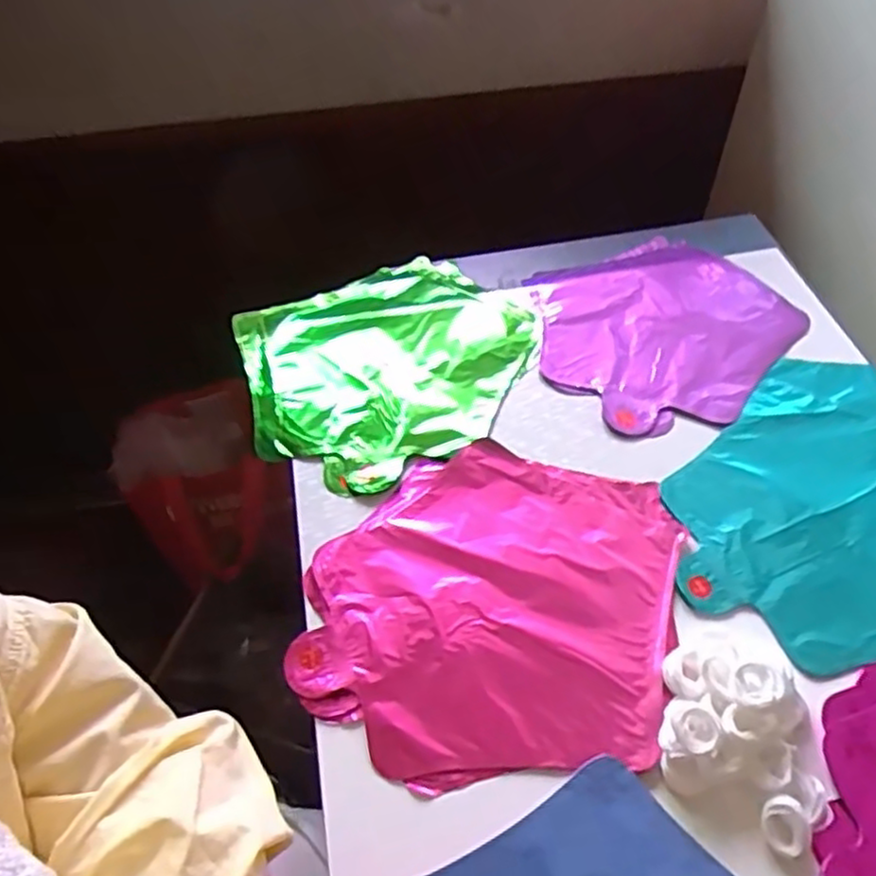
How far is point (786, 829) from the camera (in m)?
0.372
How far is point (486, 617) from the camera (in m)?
0.468
